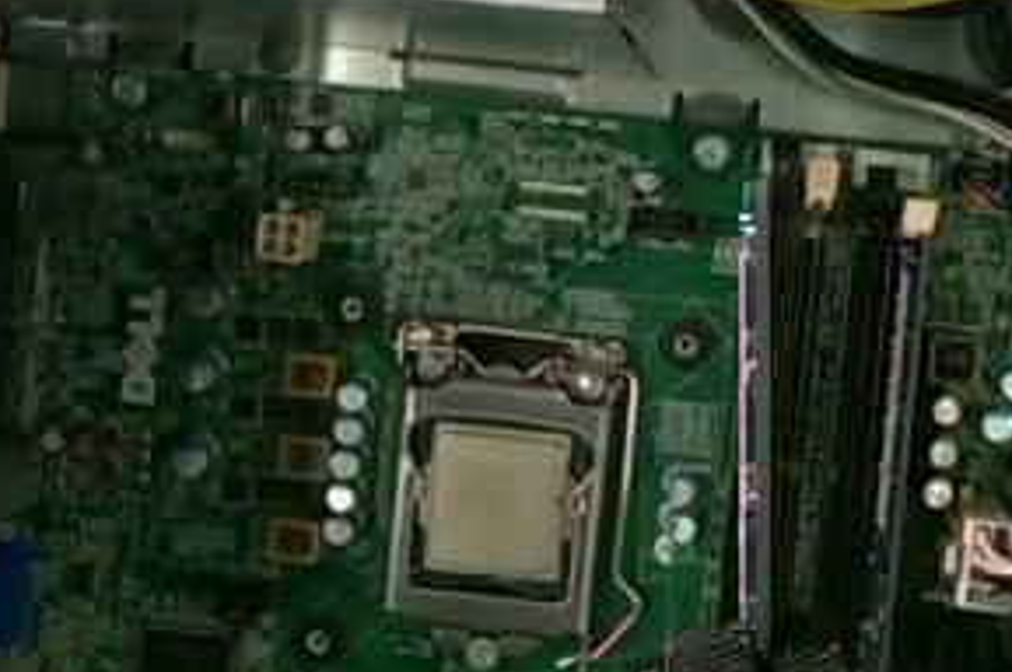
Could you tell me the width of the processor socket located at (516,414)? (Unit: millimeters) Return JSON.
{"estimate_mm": 45}
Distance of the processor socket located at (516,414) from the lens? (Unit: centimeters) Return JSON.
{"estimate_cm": 30}
